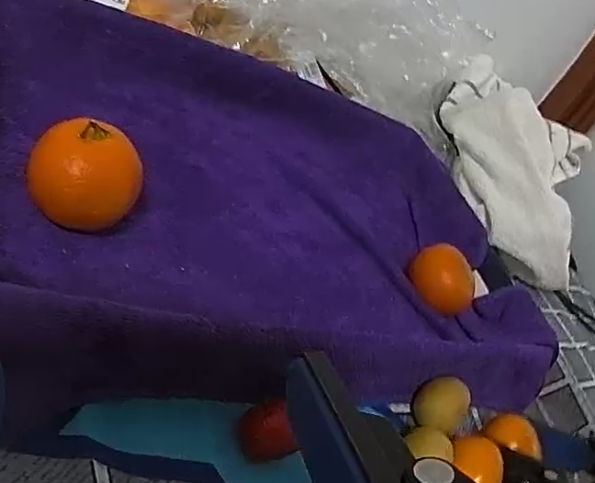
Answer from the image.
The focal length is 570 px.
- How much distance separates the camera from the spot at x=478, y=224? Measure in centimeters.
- 38.6 cm.
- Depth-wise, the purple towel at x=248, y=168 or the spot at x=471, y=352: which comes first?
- The spot at x=471, y=352.
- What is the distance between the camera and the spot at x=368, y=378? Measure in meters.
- 0.222 m.
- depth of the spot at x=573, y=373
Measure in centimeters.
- 41.0 cm.
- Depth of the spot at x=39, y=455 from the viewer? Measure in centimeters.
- 13.9 cm.
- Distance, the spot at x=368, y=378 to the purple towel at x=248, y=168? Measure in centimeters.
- 14.3 cm.
